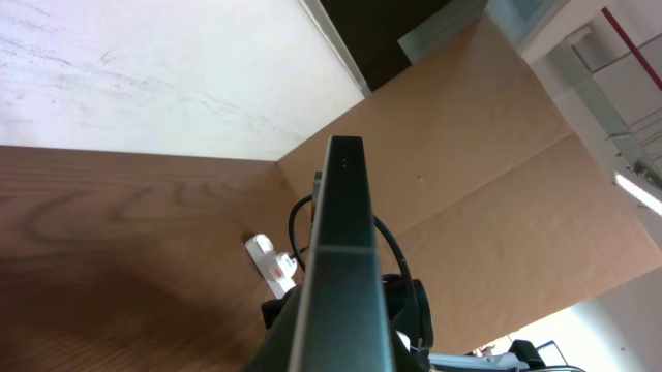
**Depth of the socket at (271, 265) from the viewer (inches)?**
I'd say 26.0 inches.

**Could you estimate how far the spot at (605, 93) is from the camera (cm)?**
The spot at (605, 93) sits about 265.6 centimetres away.

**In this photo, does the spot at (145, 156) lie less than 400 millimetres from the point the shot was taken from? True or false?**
False.

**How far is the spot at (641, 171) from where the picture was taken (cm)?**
Around 263.9 centimetres.

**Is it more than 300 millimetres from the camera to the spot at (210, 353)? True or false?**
True.

